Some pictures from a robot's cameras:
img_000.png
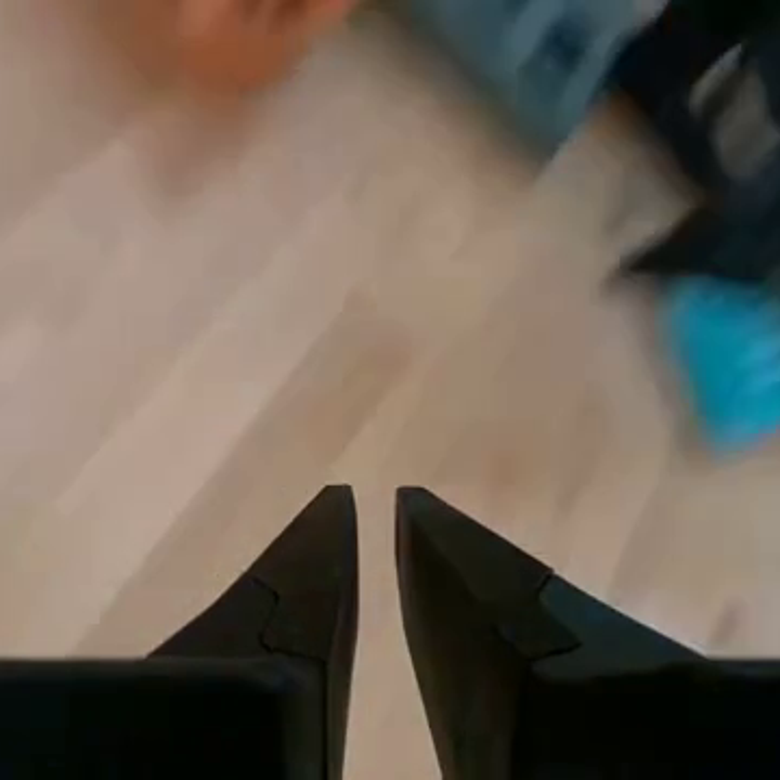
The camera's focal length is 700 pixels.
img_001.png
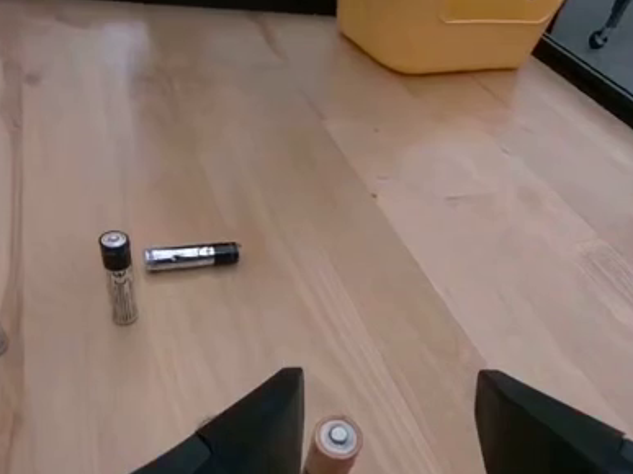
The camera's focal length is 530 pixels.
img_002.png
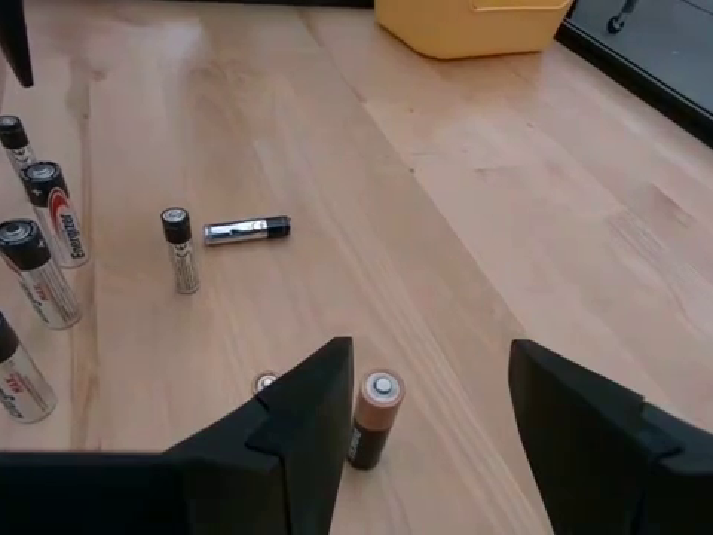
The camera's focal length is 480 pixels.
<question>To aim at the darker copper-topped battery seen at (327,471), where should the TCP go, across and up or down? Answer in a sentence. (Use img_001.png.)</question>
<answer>Move 0.6 inches left and 1.7 inches down.</answer>
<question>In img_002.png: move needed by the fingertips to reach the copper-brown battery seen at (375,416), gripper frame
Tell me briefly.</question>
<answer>Approximately 0.6 inches left, 1.5 inches down and 1.1 inches forward.</answer>
